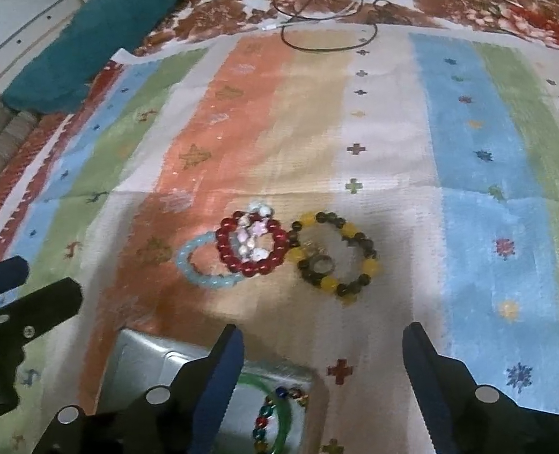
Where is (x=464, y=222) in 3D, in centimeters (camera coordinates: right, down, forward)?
(16.1, -0.6, 25.8)

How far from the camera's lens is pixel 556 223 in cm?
23.5

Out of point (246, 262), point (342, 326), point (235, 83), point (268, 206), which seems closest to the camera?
point (342, 326)

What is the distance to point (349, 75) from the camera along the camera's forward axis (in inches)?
16.76

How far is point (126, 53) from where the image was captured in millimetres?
651

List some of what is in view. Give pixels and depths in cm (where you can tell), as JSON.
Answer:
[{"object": "silver metal tin", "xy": [137, 357], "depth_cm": 21.0}, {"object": "multicoloured bead bracelet", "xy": [261, 424]}, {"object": "yellow-and-brown bracelet", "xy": [335, 255]}, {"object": "dark red bracelet", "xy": [255, 269]}, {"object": "light blue bracelet", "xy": [201, 277]}]

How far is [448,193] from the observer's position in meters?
0.278

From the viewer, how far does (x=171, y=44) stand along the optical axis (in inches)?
25.93

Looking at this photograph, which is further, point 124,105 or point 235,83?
point 124,105

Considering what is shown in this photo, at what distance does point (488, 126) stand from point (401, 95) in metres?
0.118

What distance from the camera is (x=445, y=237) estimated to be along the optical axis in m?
0.254

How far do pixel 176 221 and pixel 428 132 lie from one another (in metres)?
0.289

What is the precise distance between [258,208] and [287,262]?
69mm

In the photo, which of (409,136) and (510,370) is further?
(409,136)

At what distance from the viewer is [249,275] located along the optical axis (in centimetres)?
27.9

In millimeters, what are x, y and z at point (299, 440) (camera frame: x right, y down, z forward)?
(9, 143, 189)

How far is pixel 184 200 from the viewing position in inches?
13.67

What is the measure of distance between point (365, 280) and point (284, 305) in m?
0.067
